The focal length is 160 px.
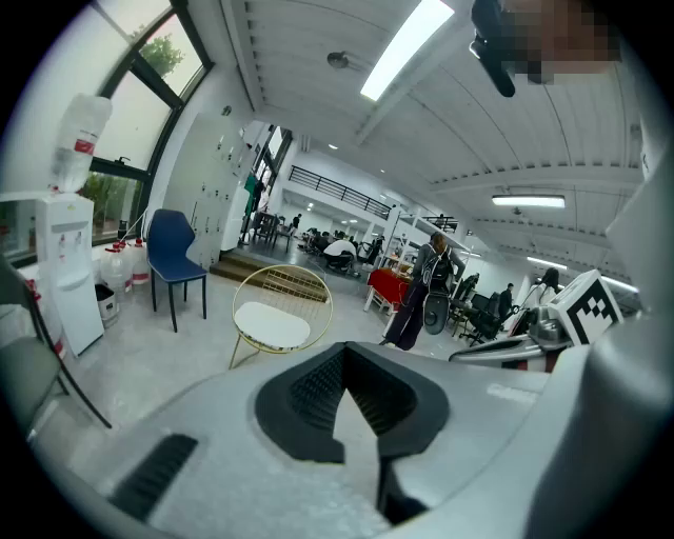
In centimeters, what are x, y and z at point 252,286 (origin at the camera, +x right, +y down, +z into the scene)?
(-122.1, 27.0, 200.0)

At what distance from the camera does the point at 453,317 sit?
3.097 metres

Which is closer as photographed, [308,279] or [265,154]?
[308,279]

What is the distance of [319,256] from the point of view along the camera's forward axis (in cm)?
473.8

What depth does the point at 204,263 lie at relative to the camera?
1.672 meters

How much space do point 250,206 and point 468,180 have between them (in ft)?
13.286

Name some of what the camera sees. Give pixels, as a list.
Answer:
- water dispenser [68,263]
- blue chair [174,253]

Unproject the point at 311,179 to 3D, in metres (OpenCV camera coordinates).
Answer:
(-1.069, -3.068, 5.109)

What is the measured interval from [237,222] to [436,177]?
3741mm

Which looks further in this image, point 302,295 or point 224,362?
point 302,295

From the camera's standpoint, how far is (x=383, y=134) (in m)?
2.062

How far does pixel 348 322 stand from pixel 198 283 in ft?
6.281

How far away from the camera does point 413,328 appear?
5.533 feet

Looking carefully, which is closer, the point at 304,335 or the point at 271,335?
the point at 271,335

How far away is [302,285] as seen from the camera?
7.976 feet

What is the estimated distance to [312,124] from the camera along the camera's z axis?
7.096 ft

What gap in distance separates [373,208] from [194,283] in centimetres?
554.8

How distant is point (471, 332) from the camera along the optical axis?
2777 millimetres
